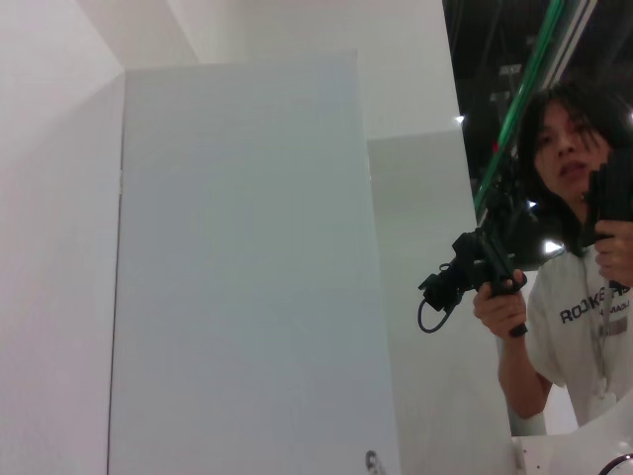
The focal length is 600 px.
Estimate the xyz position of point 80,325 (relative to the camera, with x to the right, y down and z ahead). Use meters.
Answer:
(-0.297, 0.109, 0.786)

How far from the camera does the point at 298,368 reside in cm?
83.4

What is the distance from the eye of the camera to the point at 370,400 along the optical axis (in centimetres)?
81.3

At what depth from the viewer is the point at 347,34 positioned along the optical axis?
2355mm

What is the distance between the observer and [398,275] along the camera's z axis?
202.6 centimetres

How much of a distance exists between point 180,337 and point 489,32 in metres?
4.73

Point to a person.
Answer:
(574, 298)

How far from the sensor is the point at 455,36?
192.08 inches

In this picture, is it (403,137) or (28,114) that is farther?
(403,137)

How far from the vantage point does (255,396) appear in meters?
0.82

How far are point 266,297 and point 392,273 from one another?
1.21 meters

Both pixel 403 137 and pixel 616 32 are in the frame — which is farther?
pixel 616 32

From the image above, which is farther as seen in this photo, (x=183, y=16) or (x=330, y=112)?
(x=183, y=16)

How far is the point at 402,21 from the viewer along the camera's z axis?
91.98 inches

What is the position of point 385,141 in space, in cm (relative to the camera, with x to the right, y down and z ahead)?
(27.4, -36.4, 219.4)

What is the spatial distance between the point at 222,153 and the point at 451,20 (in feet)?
14.38

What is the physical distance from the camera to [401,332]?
196.1 centimetres

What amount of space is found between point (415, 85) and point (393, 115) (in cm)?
14.3
